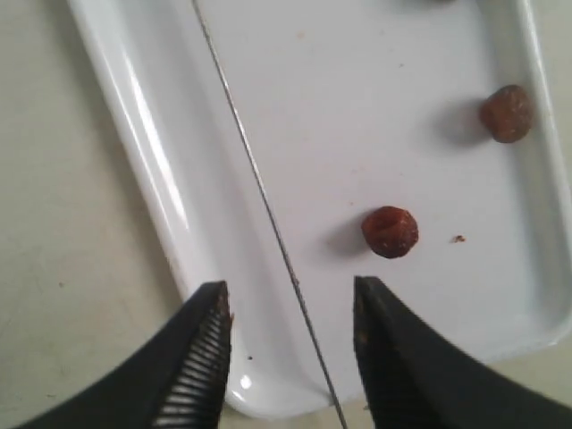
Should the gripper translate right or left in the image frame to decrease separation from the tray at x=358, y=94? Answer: right
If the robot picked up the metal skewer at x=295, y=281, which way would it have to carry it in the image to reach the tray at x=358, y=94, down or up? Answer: up
